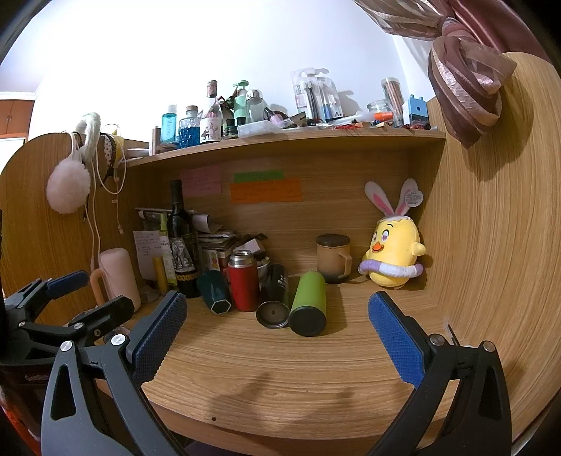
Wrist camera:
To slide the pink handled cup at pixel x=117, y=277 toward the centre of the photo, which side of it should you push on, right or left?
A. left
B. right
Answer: A
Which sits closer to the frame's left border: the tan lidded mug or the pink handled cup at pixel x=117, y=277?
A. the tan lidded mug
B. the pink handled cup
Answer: B
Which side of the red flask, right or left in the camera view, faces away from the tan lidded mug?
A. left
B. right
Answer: A
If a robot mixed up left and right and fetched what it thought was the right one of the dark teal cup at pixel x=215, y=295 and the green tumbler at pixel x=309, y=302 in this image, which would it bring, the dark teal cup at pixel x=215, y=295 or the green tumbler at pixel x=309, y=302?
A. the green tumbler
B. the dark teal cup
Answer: B
